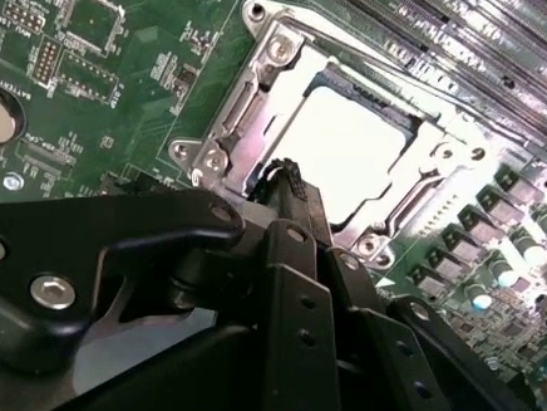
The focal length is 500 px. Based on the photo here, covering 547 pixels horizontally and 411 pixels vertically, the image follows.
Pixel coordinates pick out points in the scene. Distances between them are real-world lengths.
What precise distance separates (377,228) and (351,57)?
0.067m

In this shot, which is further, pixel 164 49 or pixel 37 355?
pixel 164 49

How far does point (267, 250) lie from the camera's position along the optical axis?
11.1 cm

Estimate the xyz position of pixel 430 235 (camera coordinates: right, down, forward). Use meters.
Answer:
(0.064, 0.013, 0.206)

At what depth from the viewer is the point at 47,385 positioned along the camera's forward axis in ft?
0.230

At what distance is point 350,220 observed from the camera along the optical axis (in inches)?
7.65

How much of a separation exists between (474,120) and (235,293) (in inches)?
4.60

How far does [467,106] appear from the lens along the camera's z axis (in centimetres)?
17.8

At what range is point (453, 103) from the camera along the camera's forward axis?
0.177m

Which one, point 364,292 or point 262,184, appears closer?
point 364,292

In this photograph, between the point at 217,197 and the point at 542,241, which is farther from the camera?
the point at 542,241

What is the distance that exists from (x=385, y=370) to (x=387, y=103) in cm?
11.0

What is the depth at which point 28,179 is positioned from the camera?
0.639 feet

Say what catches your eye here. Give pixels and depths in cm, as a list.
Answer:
- metal-framed socket (228, 125): 17.6 cm
- cpu (343, 145): 17.8 cm

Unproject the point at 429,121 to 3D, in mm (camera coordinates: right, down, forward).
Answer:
(54, -29, 177)

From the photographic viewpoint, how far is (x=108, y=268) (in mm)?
89

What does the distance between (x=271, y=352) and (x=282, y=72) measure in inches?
4.42

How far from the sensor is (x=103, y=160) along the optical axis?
0.625ft
